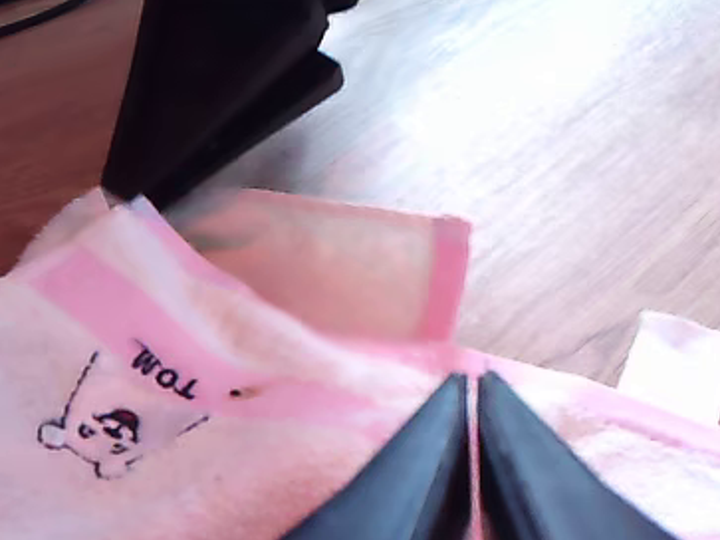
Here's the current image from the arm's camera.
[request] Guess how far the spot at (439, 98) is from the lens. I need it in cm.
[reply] About 38.6 cm
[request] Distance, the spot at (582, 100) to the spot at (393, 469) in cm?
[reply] About 31.1 cm
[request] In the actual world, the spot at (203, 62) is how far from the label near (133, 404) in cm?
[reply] About 10.2 cm
